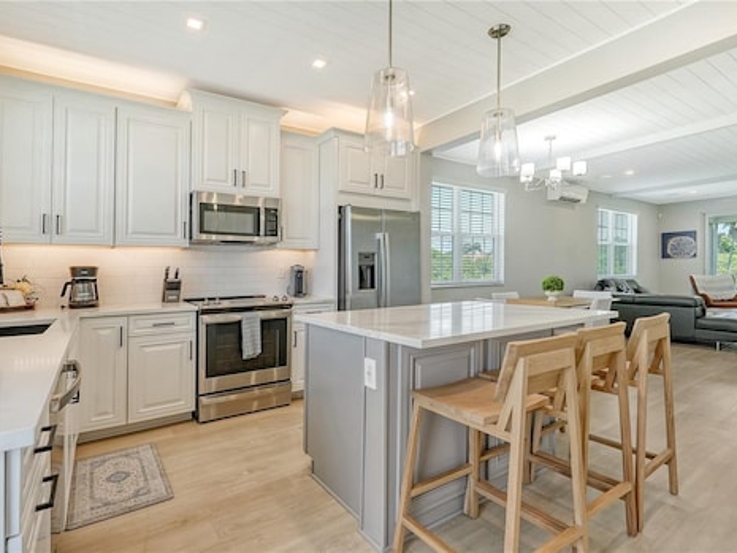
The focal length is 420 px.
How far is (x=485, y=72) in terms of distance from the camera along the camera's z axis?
335cm

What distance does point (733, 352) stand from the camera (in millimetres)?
5904

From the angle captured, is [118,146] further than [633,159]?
No

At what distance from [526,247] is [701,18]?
4.63 meters

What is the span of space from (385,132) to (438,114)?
2304 mm

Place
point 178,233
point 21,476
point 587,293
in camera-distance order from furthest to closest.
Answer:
point 587,293
point 178,233
point 21,476

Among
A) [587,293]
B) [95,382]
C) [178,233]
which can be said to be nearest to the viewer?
[95,382]

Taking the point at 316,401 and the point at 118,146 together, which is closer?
the point at 316,401

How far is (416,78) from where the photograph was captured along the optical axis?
3451 millimetres

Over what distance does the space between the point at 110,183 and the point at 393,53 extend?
2.32 metres

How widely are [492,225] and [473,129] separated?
2.80 meters

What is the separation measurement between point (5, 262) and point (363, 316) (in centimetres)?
272

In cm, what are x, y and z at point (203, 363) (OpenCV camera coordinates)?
(-127, 67, 315)

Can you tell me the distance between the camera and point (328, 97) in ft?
12.6

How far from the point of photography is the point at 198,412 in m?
3.15

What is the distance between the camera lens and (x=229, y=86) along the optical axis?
3.52 metres

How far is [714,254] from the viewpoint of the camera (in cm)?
981

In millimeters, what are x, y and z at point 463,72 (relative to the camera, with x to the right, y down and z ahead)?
(747, -1621, 3344)

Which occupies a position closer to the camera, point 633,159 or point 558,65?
point 558,65

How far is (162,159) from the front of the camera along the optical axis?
129 inches

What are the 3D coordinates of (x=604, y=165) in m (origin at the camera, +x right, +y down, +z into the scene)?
(3.54, -1.67, 6.42)

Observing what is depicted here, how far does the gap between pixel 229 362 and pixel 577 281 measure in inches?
268

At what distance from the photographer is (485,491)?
6.25ft
